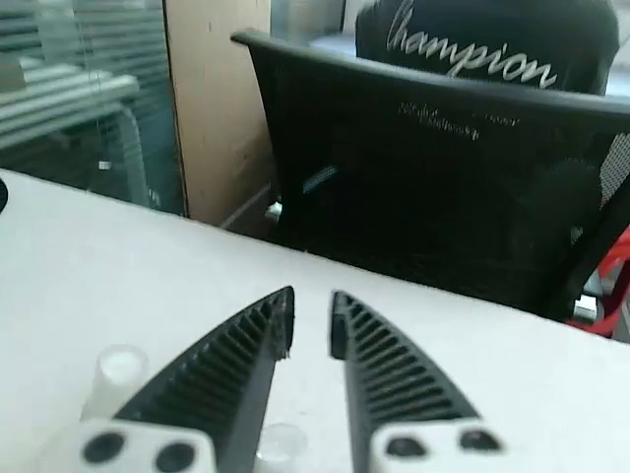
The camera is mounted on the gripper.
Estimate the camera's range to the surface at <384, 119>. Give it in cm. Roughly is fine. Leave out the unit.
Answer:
56
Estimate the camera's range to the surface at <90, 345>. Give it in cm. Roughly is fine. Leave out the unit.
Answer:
43
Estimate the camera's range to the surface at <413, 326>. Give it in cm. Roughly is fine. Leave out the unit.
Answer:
46
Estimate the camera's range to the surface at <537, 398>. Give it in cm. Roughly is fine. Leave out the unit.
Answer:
39
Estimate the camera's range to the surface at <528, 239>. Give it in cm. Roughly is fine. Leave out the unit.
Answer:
60
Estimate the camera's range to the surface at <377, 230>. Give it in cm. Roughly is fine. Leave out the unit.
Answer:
66
